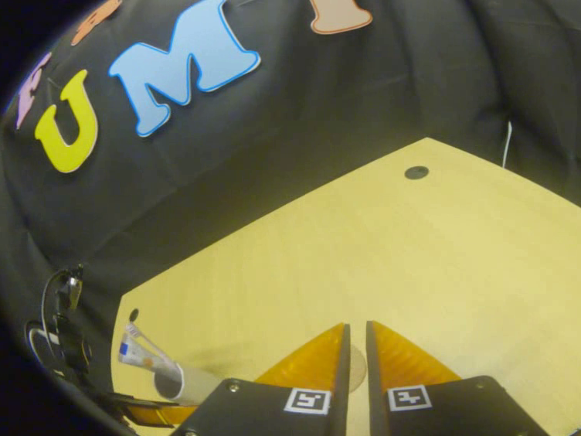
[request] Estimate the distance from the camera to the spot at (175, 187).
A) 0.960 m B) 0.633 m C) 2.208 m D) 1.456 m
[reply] B) 0.633 m
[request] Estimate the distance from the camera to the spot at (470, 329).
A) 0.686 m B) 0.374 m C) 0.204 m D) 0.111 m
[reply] C) 0.204 m
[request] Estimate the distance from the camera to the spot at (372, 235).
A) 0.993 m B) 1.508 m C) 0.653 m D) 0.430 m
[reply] D) 0.430 m
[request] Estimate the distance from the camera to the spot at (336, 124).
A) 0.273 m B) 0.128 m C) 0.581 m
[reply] C) 0.581 m
